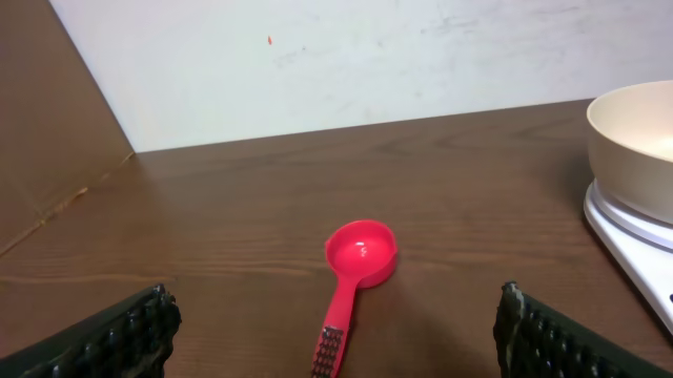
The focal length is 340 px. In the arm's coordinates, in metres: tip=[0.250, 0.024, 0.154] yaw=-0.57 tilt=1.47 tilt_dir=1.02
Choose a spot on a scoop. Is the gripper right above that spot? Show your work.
Scoop: pixel (361, 247)
Going straight down, the gripper lands: below the image
Offset right in the image ~ -0.006 m
Offset up in the image ~ 0.189 m
Image right, in the arm's axes = (cos(yaw), sin(yaw)) = (cos(-0.57), sin(-0.57)) = (0.842, -0.540)
Image up, in the arm's axes = (-sin(yaw), cos(yaw)) = (0.540, 0.842)
Move = offset right * image right + offset up * image up = -0.006 * (0.842, -0.540) + 0.189 * (0.540, 0.842) = (0.097, 0.162) m
Goal = tip + move = (0.250, 0.024) + (0.097, 0.162) = (0.347, 0.186) m
Length of the move = sqrt(0.097**2 + 0.162**2) = 0.189 m
Lined up (within 0.02 m)? 0.189 >= 0.02, so no
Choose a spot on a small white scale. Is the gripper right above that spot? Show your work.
Small white scale: pixel (636, 236)
Going straight down, the gripper lands: below the image
Offset right in the image ~ 0.215 m
Offset up in the image ~ 0.146 m
Image right, in the arm's axes = (cos(yaw), sin(yaw)) = (cos(-0.57), sin(-0.57)) = (0.842, -0.540)
Image up, in the arm's axes = (-sin(yaw), cos(yaw)) = (0.540, 0.842)
Move = offset right * image right + offset up * image up = 0.215 * (0.842, -0.540) + 0.146 * (0.540, 0.842) = (0.260, 0.007) m
Goal = tip + move = (0.250, 0.024) + (0.260, 0.007) = (0.510, 0.031) m
Length of the move = sqrt(0.260**2 + 0.007**2) = 0.260 m
Lined up (within 0.02 m)? 0.260 >= 0.02, so no
